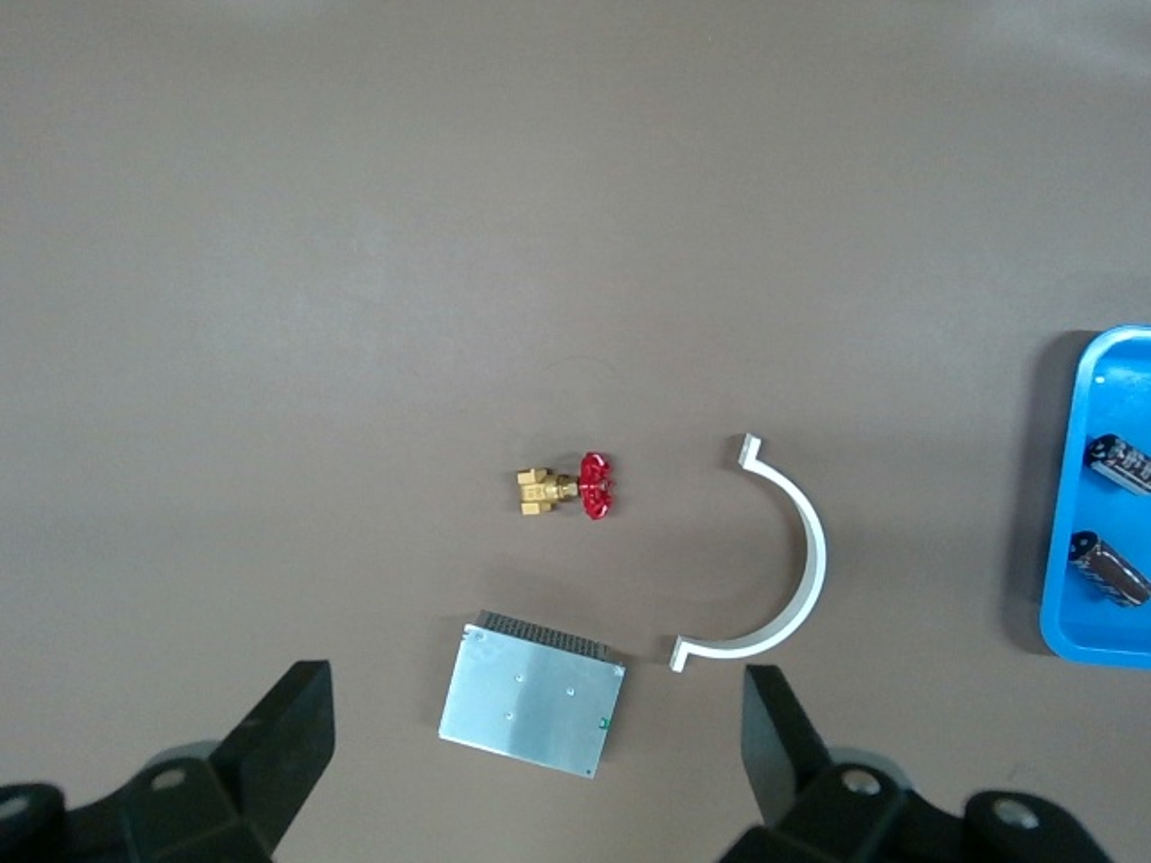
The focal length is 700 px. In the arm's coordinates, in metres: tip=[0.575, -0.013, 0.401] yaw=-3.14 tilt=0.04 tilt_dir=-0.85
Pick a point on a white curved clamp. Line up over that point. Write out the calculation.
White curved clamp: at (794, 615)
Where the gripper would land: (581, 494)
Error right in the picture ≈ 0.166 m
Error up in the picture ≈ -0.102 m
Picture right, in the arm's axes = (cos(yaw), sin(yaw)) = (cos(-3.14), sin(-3.14)) = (-1.000, -0.002)
Picture up, in the arm's axes = (-sin(yaw), cos(yaw)) = (0.002, -1.000)
Move = error right * picture right + error up * picture up = 0.166 * (-1.000, -0.002) + (-0.102) * (0.002, -1.000) = (-0.166, 0.102) m
Goal = tip + move = (0.575, -0.013) + (-0.166, 0.102) = (0.409, 0.089) m
Distance to move = sqrt((-0.166)^2 + 0.102^2) = 0.195 m
Lined up to begin with (within 0.02 m)? 0.195 >= 0.02, so no
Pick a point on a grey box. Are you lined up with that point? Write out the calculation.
Grey box: at (533, 693)
Where the gripper would land: (581, 494)
Error right in the picture ≈ -0.041 m
Error up in the picture ≈ -0.159 m
Picture right, in the arm's axes = (cos(yaw), sin(yaw)) = (cos(-3.14), sin(-3.14)) = (-1.000, -0.002)
Picture up, in the arm's axes = (-sin(yaw), cos(yaw)) = (0.002, -1.000)
Move = error right * picture right + error up * picture up = -0.041 * (-1.000, -0.002) + (-0.159) * (0.002, -1.000) = (0.041, 0.159) m
Goal = tip + move = (0.575, -0.013) + (0.041, 0.159) = (0.616, 0.146) m
Distance to move = sqrt(0.041^2 + 0.159^2) = 0.164 m
Lined up (within 0.02 m)? 0.164 >= 0.02, so no
